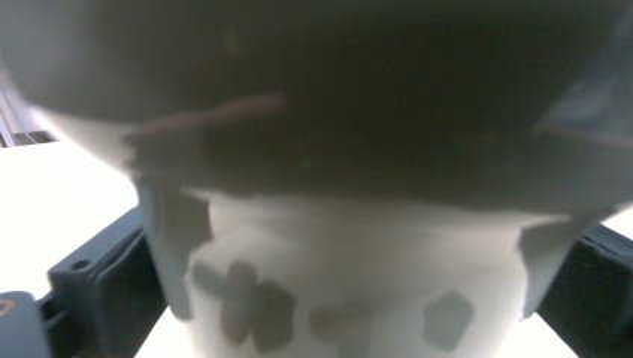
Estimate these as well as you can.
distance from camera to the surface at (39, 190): 28.9 cm.
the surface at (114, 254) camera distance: 6.4 cm.
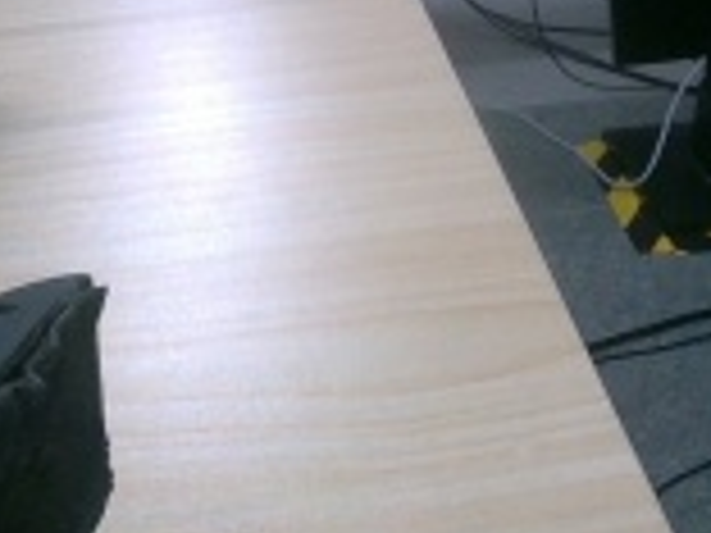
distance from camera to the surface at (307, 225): 25.9 cm.
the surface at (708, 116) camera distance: 146.8 cm.
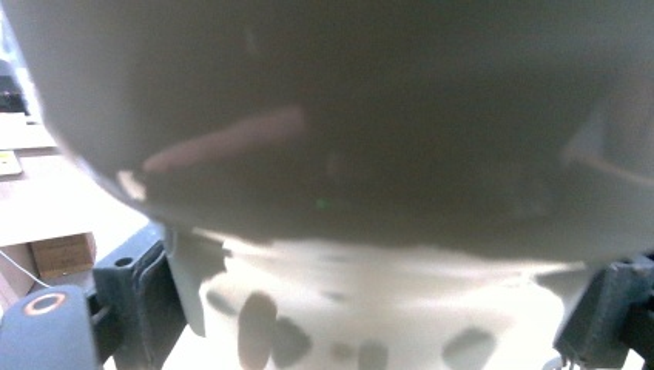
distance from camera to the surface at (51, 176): 121.2 cm.
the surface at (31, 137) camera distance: 114.5 cm.
